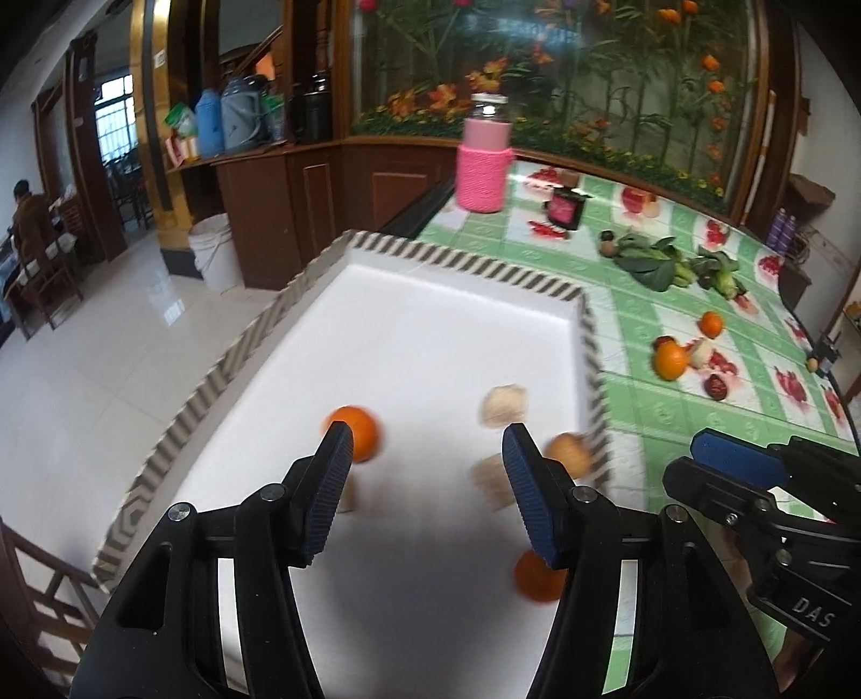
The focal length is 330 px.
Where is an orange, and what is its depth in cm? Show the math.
Pixel: (366, 433)
Opposite edges: (336, 410), (376, 452)
Apparent span = √((376 - 336)² + (452 - 410)²) = 58 px
Actual span ≈ 3.0 cm
Distance from the camera = focal length × actual span / apparent span = 330 × 3.0 / 58 = 17.1 cm
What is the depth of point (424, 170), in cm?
118.7
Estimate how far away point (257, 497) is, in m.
0.071
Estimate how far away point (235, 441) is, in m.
0.169
